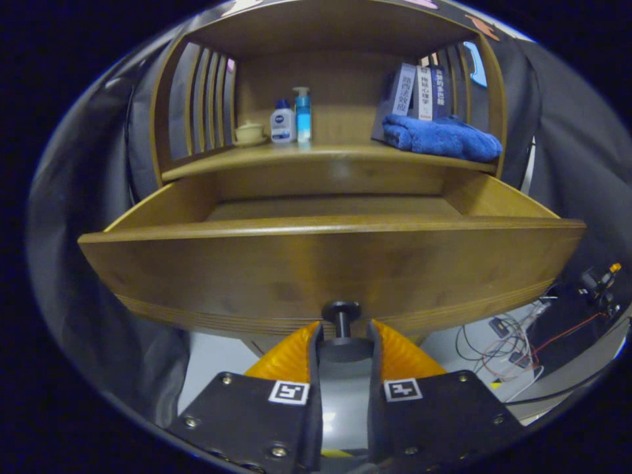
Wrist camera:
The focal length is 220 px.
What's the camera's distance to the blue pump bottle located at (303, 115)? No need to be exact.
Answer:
0.46 metres
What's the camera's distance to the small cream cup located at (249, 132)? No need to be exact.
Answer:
0.45 metres
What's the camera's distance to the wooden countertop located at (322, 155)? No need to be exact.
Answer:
0.25 metres
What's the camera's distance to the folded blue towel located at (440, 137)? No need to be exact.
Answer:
0.23 metres
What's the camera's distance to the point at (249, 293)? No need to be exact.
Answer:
0.14 metres
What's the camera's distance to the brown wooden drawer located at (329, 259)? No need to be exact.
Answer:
0.12 metres
